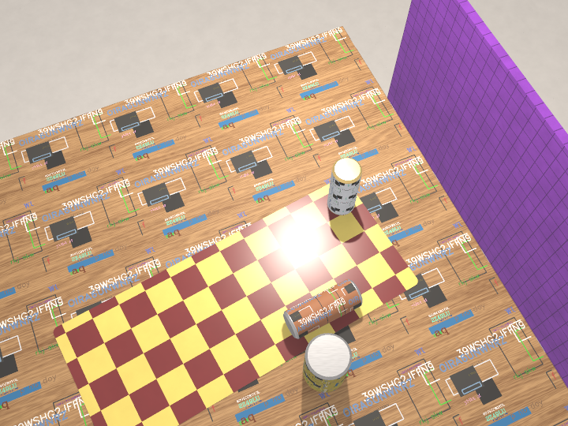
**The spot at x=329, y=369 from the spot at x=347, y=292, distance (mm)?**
160

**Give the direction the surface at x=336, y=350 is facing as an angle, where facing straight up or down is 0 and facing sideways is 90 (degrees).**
0

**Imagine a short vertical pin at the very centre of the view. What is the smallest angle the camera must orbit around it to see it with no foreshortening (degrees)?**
64

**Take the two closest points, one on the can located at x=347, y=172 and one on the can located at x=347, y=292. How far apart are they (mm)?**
139

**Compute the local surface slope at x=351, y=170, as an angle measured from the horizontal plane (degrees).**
0

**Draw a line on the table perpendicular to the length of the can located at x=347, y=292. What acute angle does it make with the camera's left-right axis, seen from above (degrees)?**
61

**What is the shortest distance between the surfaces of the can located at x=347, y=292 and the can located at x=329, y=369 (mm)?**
27

